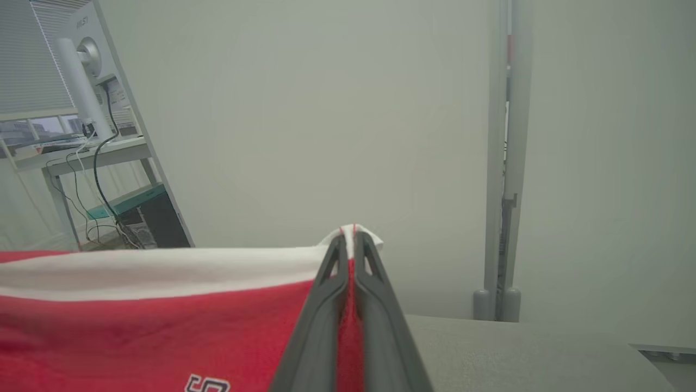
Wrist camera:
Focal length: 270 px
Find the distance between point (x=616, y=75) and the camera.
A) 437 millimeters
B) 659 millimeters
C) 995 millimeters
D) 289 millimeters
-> A
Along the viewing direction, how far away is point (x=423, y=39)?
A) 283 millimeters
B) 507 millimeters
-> B
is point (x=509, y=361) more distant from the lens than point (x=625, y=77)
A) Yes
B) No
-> B
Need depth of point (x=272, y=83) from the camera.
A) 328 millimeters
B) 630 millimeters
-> B
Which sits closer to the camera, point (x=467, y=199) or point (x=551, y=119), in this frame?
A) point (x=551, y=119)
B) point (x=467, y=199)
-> A
